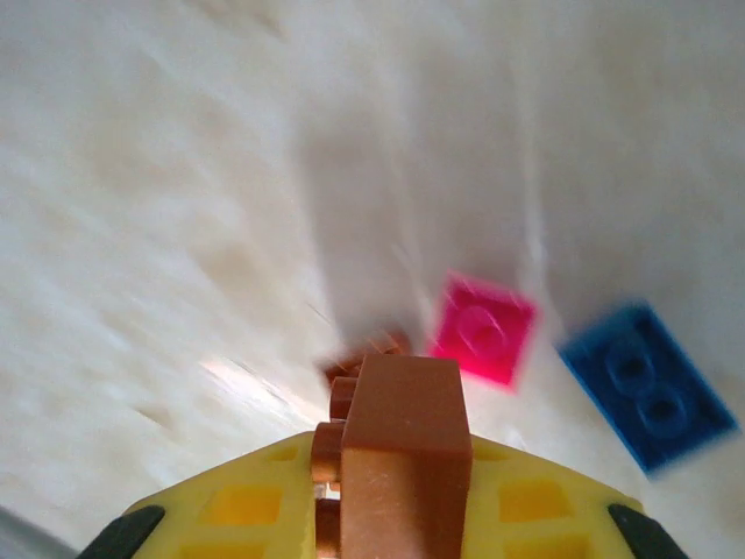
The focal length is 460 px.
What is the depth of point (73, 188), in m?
0.221
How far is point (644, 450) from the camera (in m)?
0.147
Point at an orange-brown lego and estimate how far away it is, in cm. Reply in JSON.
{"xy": [404, 448], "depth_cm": 6.3}
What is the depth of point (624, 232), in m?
0.165
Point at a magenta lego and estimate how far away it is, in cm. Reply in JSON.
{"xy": [483, 330], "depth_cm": 15.8}
